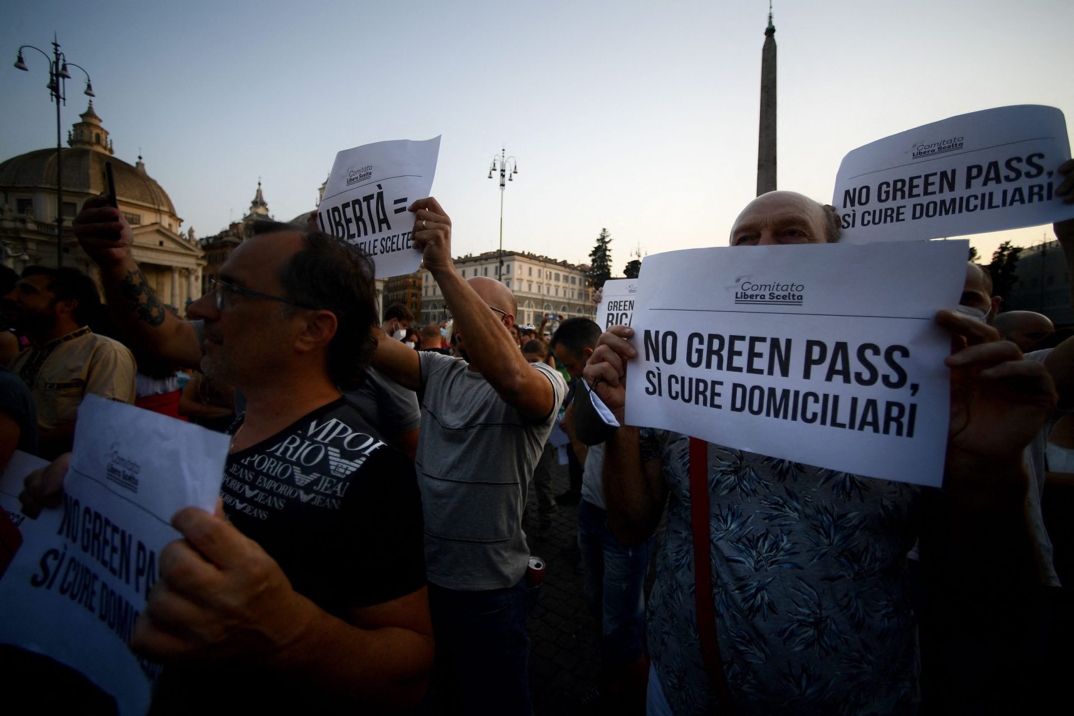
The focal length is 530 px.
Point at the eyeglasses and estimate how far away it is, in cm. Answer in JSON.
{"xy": [250, 293], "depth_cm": 77.6}
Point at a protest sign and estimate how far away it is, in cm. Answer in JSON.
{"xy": [802, 353], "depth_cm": 63.4}
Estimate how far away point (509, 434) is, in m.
1.13
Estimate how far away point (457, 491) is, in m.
1.11
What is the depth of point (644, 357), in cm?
75.8
